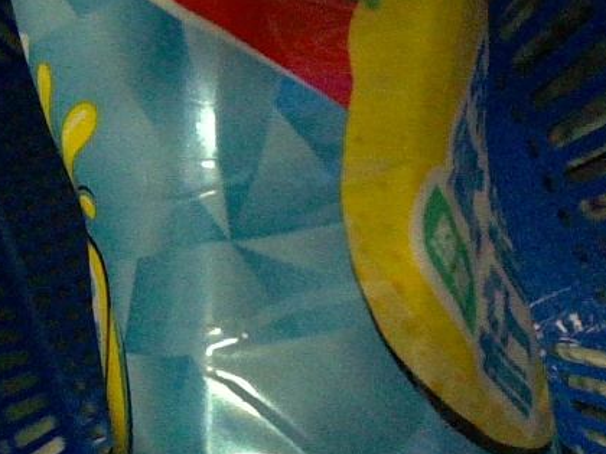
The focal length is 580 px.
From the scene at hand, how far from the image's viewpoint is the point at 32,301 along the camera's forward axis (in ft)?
1.209

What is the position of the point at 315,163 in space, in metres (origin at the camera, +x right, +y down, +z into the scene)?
(0.001, -0.007, 0.065)

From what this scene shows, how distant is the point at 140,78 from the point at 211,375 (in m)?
0.034

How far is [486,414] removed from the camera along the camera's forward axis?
65 mm

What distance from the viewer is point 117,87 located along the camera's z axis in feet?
0.214

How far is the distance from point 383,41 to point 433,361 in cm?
3.6

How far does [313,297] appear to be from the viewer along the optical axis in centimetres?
6.3

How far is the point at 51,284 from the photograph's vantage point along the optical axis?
372 mm

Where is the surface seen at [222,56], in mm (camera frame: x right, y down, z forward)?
(-9, -19, 64)

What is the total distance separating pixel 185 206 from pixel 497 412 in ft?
0.140

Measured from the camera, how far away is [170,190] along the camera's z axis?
2.52 inches

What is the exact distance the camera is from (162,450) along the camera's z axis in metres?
0.062

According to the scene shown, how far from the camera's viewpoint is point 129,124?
65 mm

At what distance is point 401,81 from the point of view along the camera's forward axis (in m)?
0.066

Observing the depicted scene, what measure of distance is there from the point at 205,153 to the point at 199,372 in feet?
0.079

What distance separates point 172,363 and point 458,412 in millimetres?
33

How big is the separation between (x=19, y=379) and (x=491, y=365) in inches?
13.62

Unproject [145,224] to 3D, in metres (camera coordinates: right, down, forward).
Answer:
(-0.018, 0.000, 0.065)
